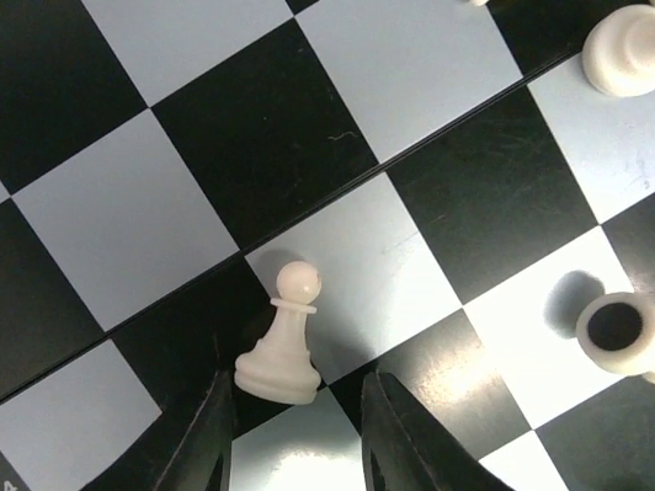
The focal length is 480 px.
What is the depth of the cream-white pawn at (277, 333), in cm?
8.9
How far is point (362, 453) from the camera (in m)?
0.10
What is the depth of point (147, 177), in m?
0.09
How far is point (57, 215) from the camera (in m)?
0.09
